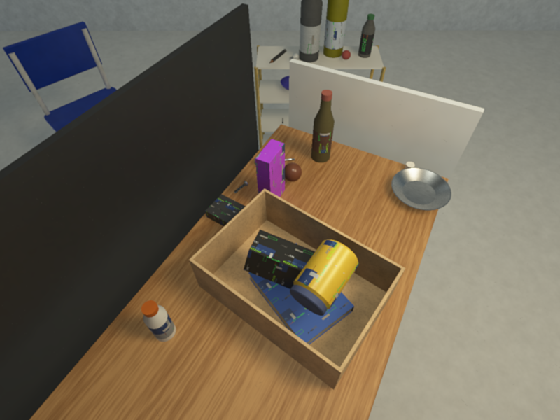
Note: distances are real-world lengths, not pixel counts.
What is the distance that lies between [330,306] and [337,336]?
5.27 inches

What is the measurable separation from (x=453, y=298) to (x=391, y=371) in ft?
1.698

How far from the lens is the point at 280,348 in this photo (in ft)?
2.524

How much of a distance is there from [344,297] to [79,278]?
0.605m

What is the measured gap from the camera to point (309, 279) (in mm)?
687

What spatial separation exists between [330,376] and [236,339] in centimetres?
21.9

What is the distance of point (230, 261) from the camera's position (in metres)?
0.907

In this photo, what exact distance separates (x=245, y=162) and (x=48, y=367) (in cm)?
86.3

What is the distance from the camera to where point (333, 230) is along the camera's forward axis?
0.823 meters

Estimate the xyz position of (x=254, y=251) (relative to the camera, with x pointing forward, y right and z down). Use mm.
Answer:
(769, -55, 89)

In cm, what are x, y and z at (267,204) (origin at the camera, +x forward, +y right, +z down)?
(93.4, -3.2, -1.4)

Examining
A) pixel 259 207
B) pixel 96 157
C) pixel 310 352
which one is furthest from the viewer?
pixel 259 207

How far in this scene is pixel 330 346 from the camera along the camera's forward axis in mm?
771

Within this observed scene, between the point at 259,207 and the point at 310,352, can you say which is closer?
the point at 310,352

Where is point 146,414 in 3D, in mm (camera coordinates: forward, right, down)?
(696, -257, 394)

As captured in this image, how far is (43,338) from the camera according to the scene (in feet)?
2.601

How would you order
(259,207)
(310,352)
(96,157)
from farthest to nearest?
1. (259,207)
2. (96,157)
3. (310,352)

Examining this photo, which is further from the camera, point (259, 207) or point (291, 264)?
point (259, 207)

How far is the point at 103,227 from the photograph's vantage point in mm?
831

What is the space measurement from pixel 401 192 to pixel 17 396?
106.3cm

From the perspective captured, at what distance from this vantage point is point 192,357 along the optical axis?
2.501 ft

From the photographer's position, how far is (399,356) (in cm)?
164.8

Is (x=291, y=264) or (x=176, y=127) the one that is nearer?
(x=291, y=264)
